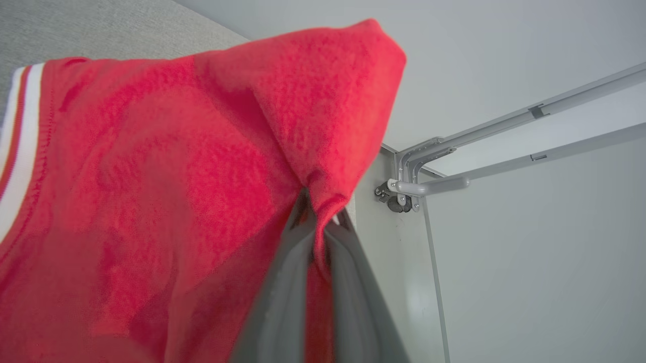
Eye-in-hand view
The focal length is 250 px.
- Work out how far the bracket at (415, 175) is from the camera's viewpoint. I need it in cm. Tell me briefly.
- About 82.4 centimeters.
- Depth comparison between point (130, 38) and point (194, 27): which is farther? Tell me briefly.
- Point (194, 27), it's more distant.
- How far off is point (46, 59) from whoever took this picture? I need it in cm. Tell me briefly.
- Point (46, 59) sits about 14.5 centimeters away.
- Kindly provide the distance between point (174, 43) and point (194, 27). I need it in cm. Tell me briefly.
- It comes to 3.2 centimeters.
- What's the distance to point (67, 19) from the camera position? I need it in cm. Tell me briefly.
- Depth: 15.8 centimeters.
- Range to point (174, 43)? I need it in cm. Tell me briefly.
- 20.5 centimeters from the camera.
